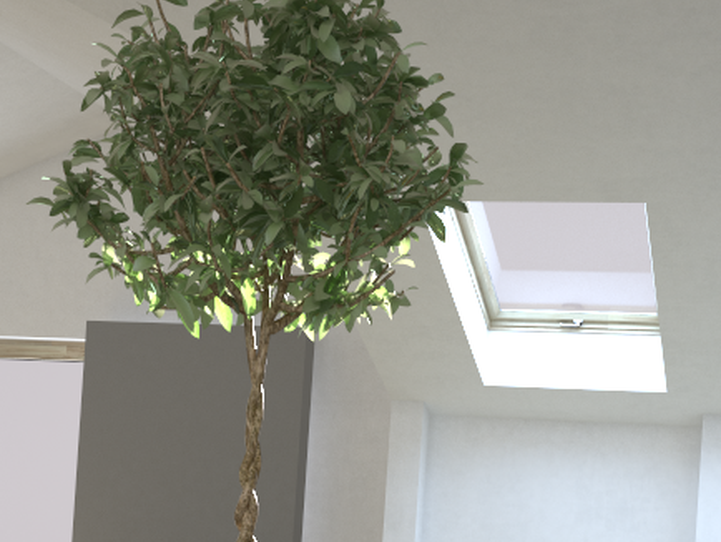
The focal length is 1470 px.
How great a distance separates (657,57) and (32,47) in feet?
13.4

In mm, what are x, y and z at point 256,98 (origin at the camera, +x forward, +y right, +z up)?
(2569, -174, 284)

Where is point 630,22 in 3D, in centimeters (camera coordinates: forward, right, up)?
(574, 102, 92)

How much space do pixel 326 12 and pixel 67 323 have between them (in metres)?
8.51

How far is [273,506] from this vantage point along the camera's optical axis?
31.9 feet

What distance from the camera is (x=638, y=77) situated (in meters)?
6.00

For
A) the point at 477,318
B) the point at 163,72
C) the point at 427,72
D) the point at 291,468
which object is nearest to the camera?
the point at 163,72

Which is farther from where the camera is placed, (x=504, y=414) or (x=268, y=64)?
(x=504, y=414)

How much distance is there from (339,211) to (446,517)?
6.42m

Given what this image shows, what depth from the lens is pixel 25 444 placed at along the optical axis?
35.7 feet

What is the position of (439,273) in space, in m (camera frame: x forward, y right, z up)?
(7.54, 0.40, -0.02)

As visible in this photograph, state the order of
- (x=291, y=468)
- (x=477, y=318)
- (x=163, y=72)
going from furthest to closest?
(x=291, y=468)
(x=477, y=318)
(x=163, y=72)

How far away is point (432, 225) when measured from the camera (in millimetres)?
2866

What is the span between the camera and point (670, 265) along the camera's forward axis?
23.3 feet

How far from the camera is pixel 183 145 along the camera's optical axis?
108 inches

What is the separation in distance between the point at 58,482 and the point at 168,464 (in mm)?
1220

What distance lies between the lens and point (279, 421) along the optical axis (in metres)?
9.82

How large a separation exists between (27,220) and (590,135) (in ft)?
18.7

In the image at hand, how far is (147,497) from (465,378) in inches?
107

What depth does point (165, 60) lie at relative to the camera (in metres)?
2.71

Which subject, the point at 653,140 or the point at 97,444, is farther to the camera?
the point at 97,444

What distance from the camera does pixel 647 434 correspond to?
28.2ft

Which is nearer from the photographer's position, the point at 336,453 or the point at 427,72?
the point at 427,72
